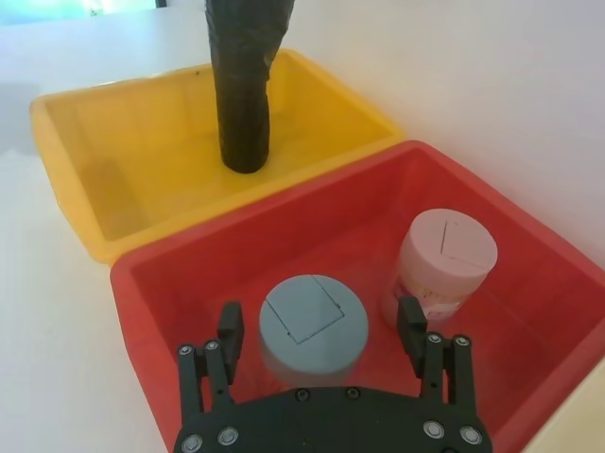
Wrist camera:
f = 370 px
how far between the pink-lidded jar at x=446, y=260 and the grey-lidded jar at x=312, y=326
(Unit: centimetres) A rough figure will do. About 8cm.
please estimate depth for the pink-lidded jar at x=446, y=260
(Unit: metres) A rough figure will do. The camera is 0.20m from the pink-lidded jar at x=446, y=260.
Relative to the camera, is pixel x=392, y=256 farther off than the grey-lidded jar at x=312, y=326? yes
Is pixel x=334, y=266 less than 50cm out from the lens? yes
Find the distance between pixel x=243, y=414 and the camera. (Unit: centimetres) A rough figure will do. Estimated at 11cm.
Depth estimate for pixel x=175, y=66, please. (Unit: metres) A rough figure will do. Depth: 0.47m.
